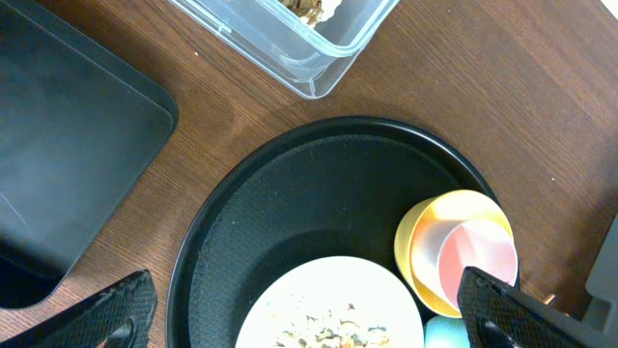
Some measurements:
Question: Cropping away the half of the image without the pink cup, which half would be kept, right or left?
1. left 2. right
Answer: 2

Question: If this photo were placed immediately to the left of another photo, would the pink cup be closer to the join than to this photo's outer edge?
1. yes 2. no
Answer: 1

